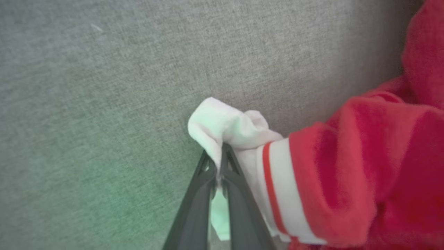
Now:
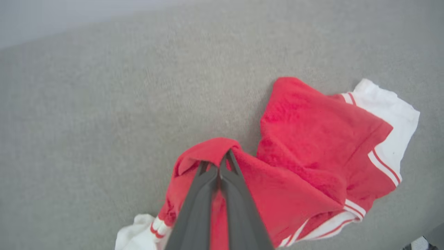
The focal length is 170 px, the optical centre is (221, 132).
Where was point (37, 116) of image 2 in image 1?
out of view
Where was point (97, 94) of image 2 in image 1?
out of view
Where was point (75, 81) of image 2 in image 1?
out of view
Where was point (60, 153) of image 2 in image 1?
out of view
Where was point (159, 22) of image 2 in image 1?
out of view
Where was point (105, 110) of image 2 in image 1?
out of view
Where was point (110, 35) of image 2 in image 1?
out of view
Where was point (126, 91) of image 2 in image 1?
out of view
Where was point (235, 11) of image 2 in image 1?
out of view
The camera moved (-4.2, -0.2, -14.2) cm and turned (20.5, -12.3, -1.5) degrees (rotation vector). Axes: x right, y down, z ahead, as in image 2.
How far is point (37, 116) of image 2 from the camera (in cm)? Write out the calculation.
Same point in image 1: out of view, so can't triangulate
Estimated depth ≈ 22.0 cm
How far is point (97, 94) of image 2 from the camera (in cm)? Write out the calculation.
Same point in image 1: out of view, so can't triangulate
Estimated depth ≈ 22.8 cm
